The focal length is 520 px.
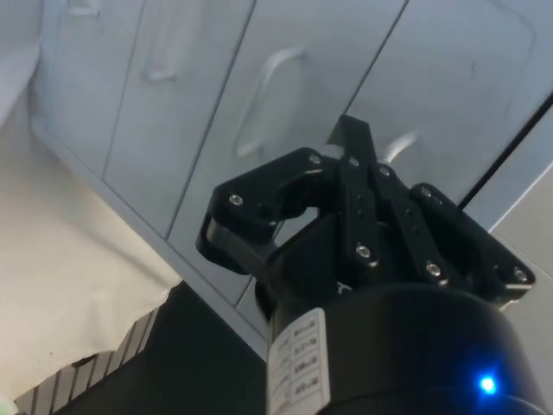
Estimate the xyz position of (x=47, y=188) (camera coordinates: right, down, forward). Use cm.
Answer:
(-23.3, -2.8, 53.6)

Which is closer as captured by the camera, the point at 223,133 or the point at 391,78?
the point at 391,78

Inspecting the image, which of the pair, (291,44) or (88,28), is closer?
(291,44)

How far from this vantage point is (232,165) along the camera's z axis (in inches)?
13.38

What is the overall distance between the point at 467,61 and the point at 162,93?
20.2cm

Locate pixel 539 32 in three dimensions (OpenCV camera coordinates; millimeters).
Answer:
(104, -73, 211)

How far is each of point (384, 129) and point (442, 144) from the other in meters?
0.031

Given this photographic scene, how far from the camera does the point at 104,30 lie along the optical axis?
36.6cm

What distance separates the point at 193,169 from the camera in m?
0.362

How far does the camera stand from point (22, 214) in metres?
0.536

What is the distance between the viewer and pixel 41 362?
79.1 cm

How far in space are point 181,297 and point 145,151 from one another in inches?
28.68

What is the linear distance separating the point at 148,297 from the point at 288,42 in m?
0.725

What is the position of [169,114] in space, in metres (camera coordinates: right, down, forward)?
(-0.073, -0.069, 0.357)

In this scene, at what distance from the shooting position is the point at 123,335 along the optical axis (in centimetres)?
92.1

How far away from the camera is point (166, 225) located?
1.317 feet

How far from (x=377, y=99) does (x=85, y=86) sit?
242 millimetres

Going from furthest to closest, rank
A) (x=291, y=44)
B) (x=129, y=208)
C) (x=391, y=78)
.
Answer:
(x=129, y=208) > (x=291, y=44) > (x=391, y=78)

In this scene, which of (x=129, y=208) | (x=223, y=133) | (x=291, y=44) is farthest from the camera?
(x=129, y=208)

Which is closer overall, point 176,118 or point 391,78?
point 391,78

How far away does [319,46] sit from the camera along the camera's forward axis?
0.273 metres

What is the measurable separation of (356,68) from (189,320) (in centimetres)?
93.4

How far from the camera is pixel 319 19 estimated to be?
268 millimetres
